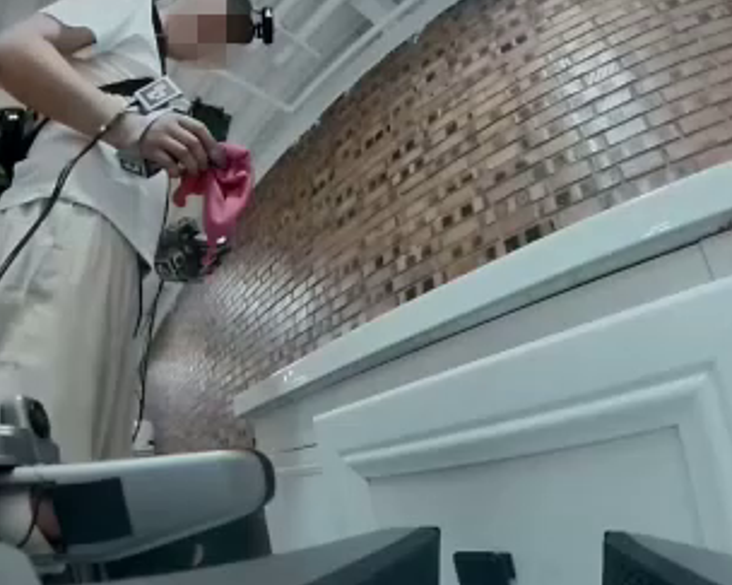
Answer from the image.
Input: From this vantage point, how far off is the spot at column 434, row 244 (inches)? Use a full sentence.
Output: The scene depth at the spot at column 434, row 244 is 46.7 inches.
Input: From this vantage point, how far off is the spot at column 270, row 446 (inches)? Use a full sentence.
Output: The scene depth at the spot at column 270, row 446 is 31.3 inches.
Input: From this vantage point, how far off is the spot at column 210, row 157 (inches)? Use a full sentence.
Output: The scene depth at the spot at column 210, row 157 is 24.8 inches.
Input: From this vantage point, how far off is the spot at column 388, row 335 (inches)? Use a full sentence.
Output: The scene depth at the spot at column 388, row 335 is 19.2 inches.
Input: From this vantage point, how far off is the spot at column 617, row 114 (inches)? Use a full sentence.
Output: The scene depth at the spot at column 617, row 114 is 29.5 inches.
